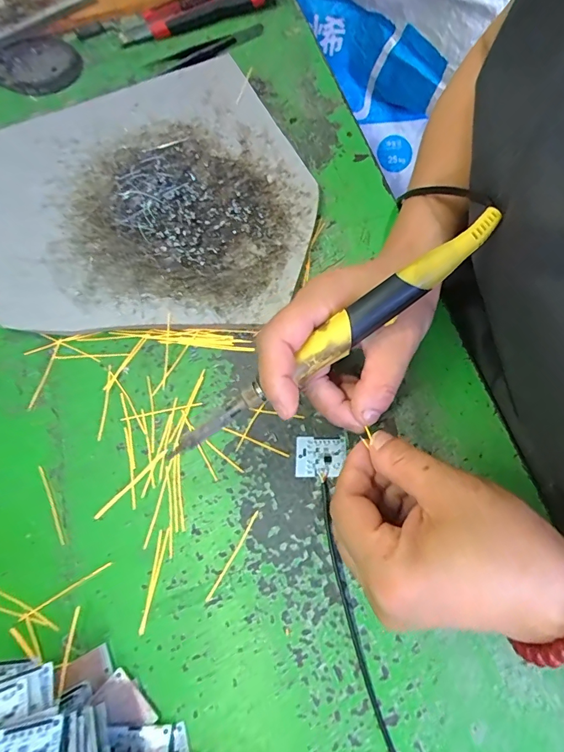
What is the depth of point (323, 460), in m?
0.270
